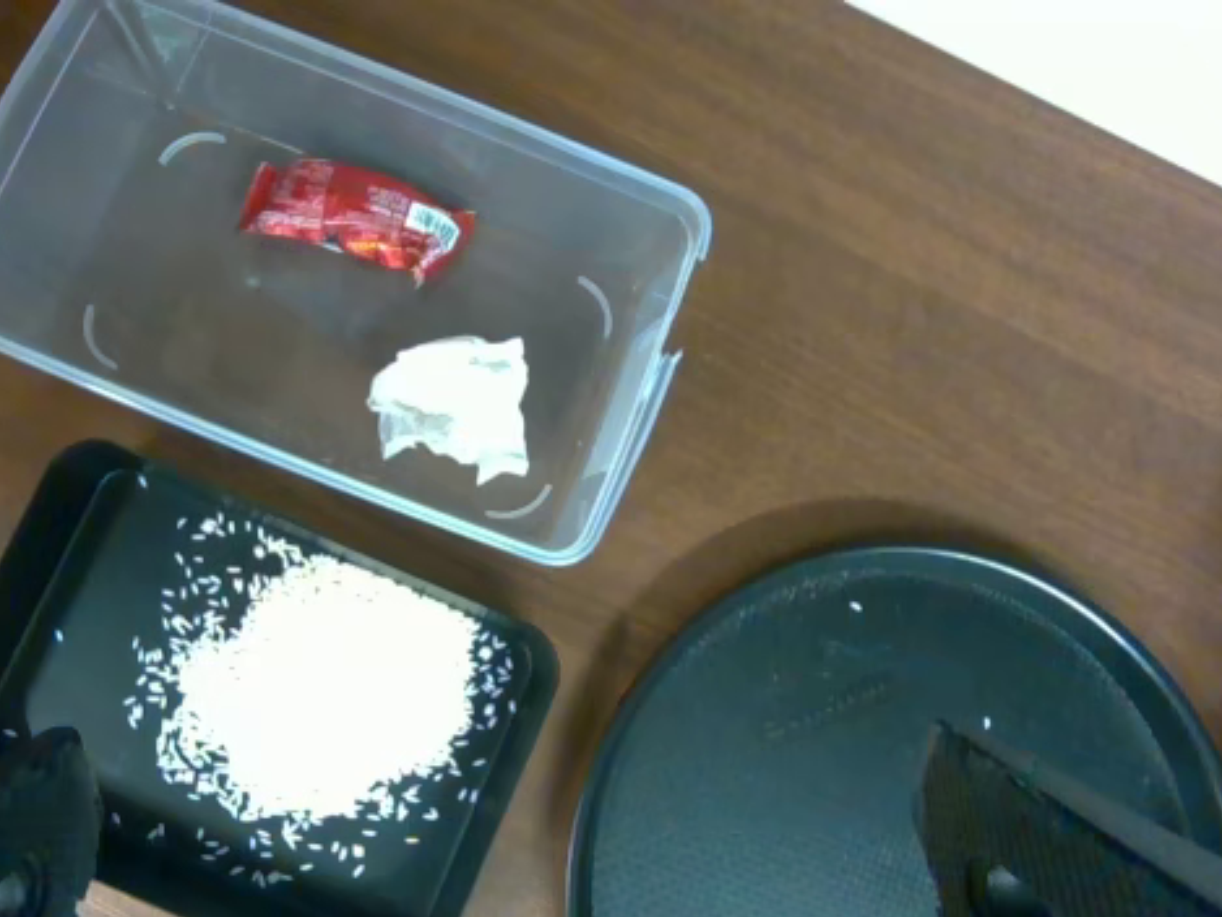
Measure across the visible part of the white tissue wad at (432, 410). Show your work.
True span ~ 7.8 cm
Endpoints: (373, 410), (519, 410)
Span in pixels = 519 - 373 = 146 px
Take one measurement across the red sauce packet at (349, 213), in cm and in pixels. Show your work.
True span ~ 11.6 cm
Endpoints: (253, 183), (460, 248)
Span in pixels = sqrt((460 - 253)**2 + (248 - 183)**2) = 217 px
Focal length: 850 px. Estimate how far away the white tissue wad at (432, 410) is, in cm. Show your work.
Depth = focal length * true span / span in pixels = 850 * 7.8 / 146 = 45.4 cm
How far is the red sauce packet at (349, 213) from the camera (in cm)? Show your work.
Depth = focal length * true span / span in pixels = 850 * 11.6 / 217 = 45.4 cm
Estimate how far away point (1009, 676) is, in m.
0.46
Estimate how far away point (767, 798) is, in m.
0.45
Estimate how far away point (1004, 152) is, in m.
0.52
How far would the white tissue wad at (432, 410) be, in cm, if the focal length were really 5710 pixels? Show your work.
Depth = focal length * true span / span in pixels = 5710 * 7.8 / 146 = 305.1 cm
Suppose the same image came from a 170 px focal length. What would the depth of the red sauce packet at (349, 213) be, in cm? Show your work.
Depth = focal length * true span / span in pixels = 170 * 11.6 / 217 = 9.1 cm
